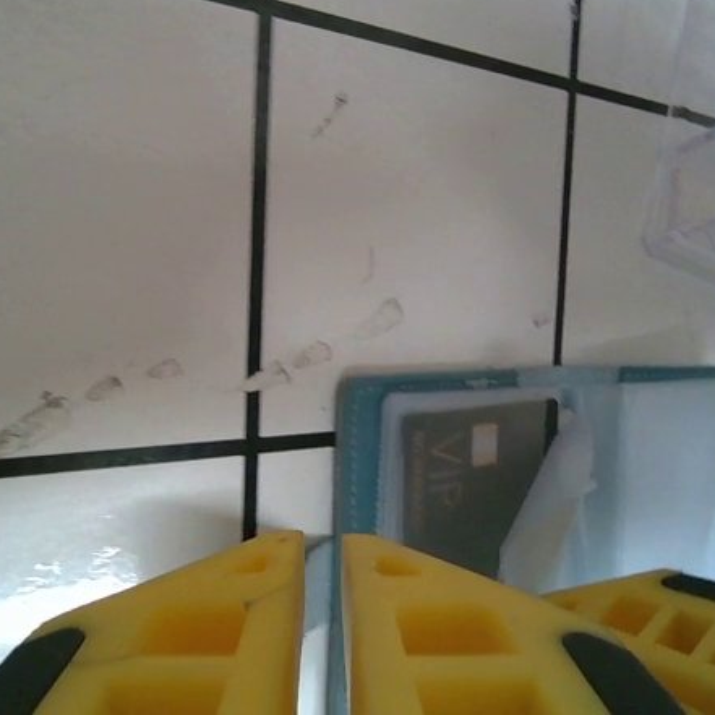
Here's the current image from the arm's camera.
How far do the arm's fingertips sit from the card holder at pixel [359, 456]?
Answer:
0.068 metres
